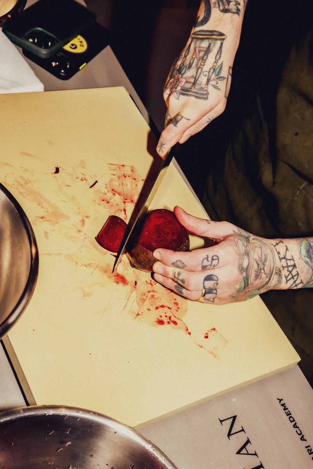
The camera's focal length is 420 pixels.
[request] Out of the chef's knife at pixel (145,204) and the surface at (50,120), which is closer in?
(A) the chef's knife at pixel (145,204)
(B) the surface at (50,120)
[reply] A
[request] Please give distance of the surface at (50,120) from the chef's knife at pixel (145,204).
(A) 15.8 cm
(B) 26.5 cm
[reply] B
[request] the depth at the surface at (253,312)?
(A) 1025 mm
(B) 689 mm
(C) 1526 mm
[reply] B
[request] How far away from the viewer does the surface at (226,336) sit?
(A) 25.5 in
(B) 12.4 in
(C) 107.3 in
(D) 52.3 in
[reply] A
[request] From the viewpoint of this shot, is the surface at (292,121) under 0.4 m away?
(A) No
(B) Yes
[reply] A
